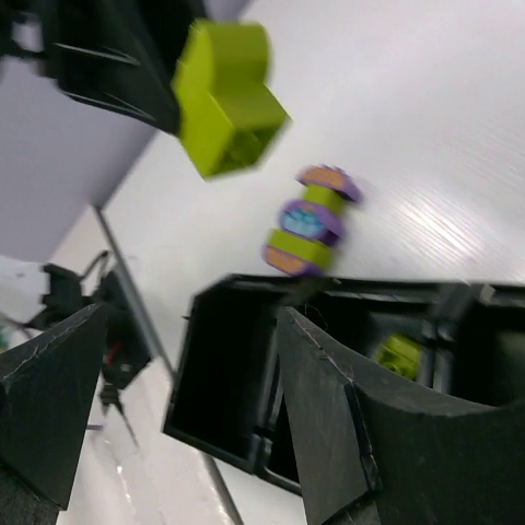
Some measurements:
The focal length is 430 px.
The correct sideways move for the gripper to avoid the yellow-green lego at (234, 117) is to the left.
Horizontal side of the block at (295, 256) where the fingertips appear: left
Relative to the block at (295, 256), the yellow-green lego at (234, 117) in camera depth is closer.
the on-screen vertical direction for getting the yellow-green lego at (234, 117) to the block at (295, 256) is down
